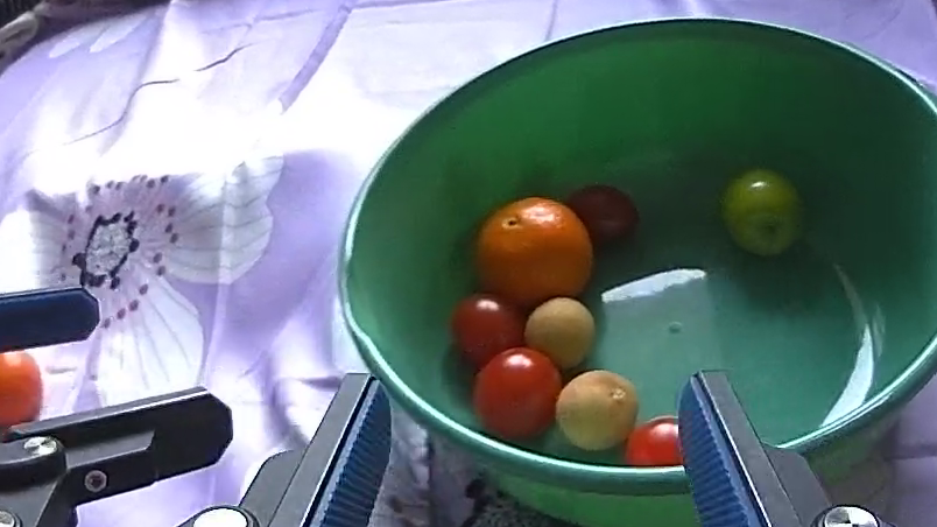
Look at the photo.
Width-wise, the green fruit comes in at 3.3 centimetres.
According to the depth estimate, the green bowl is 24.5 centimetres from the camera.
